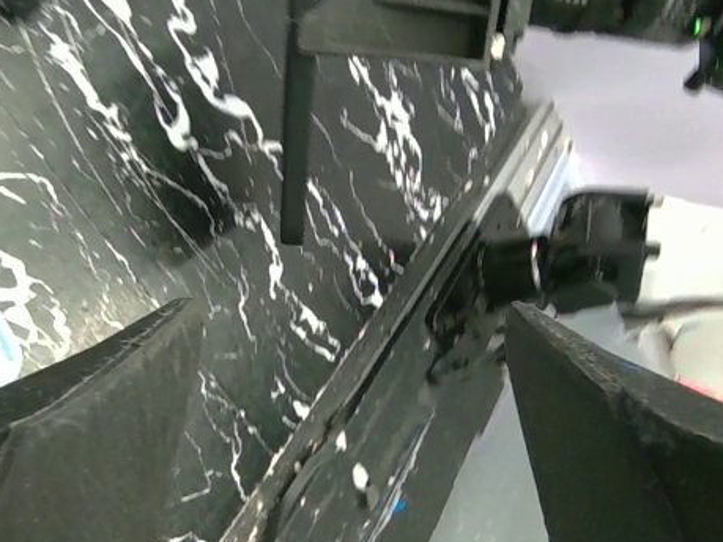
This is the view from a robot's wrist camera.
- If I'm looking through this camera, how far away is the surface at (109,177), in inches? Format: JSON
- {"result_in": 12.1}
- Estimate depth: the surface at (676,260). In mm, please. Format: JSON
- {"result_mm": 435}
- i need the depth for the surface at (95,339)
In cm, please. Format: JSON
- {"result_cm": 29.2}
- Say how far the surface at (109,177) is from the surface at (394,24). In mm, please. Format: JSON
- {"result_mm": 160}
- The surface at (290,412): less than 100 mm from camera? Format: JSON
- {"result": false}
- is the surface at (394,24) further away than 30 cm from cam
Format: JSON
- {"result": false}
